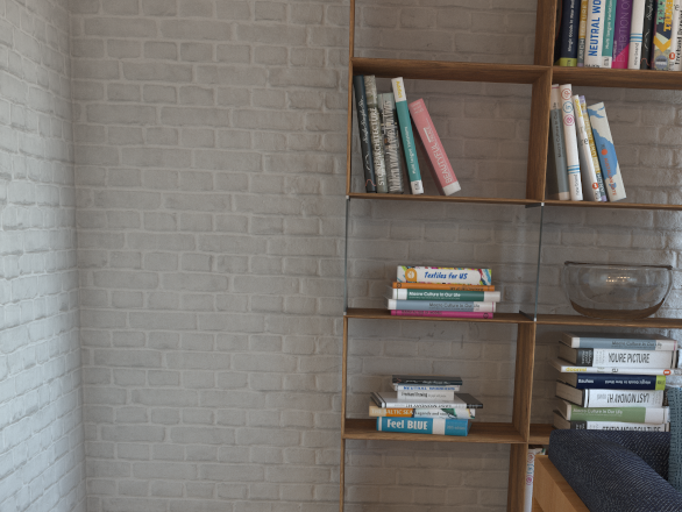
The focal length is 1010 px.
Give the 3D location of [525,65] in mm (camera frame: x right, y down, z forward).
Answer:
(604, -606, 3468)

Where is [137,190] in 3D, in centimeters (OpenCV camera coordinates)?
(-75, -23, 393)

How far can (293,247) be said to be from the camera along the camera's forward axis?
3.92m

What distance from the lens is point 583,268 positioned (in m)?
3.57

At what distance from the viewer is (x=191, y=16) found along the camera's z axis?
391 cm

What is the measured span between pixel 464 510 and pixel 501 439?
1.81 feet

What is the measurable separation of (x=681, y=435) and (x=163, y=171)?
2125mm

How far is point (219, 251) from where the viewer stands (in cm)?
393

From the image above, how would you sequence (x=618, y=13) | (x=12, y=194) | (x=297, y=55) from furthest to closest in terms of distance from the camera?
(x=297, y=55)
(x=618, y=13)
(x=12, y=194)

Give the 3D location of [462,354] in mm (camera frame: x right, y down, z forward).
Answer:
(469, 374, 3911)

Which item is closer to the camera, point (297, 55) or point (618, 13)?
point (618, 13)

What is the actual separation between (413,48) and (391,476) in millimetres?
1596

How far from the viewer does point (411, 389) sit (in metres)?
3.64

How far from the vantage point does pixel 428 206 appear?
390 cm

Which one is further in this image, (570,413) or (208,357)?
(208,357)

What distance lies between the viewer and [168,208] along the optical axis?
3.93 metres

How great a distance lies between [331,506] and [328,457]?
0.65 ft

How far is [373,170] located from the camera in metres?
3.57

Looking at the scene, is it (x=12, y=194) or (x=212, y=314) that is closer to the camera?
(x=12, y=194)

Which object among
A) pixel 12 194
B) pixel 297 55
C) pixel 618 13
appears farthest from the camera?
pixel 297 55

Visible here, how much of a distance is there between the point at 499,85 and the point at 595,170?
547 mm

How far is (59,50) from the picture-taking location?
12.4 ft

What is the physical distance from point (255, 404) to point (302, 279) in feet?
1.68
